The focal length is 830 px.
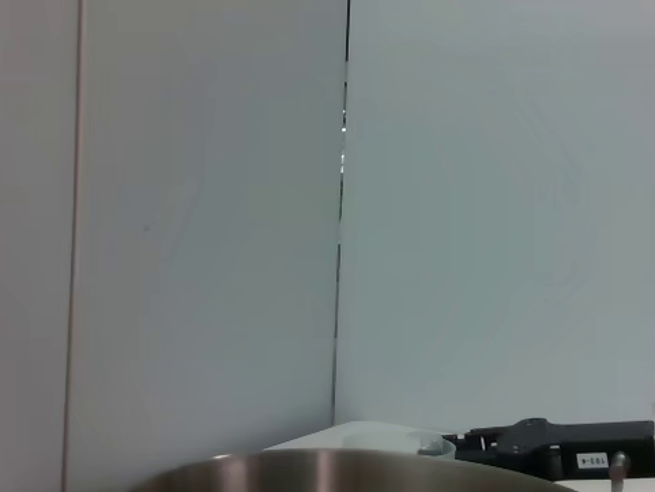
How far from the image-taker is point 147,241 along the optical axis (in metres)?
0.67

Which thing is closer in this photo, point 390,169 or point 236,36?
point 236,36

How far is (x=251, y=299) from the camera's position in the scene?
795 mm

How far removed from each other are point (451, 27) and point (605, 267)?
0.29 meters

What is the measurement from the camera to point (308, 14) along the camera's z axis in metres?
0.86

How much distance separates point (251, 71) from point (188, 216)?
0.16 m

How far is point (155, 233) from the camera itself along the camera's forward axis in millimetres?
673

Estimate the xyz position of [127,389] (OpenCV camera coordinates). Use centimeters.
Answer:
(-15.8, 11.3, 65.4)

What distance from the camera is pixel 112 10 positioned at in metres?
0.62

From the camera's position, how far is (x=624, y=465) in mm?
514

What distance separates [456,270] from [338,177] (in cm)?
17.1

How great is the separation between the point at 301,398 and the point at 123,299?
0.981 ft

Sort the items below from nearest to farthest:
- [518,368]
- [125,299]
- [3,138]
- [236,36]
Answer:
[3,138]
[125,299]
[236,36]
[518,368]

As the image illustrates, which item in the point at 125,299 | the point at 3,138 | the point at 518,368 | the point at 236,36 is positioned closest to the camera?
the point at 3,138

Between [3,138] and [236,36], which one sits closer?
[3,138]

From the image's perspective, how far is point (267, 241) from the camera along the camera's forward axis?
2.669 ft

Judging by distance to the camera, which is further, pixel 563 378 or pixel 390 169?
pixel 390 169

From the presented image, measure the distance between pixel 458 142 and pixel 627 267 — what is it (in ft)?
0.69

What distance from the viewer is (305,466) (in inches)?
16.93

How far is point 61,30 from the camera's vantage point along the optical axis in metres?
0.58

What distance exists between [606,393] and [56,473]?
0.50 metres

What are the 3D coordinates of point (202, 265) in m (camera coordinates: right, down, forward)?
(-0.110, 0.017, 0.728)

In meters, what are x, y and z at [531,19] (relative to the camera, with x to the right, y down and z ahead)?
(0.202, -0.224, 0.829)
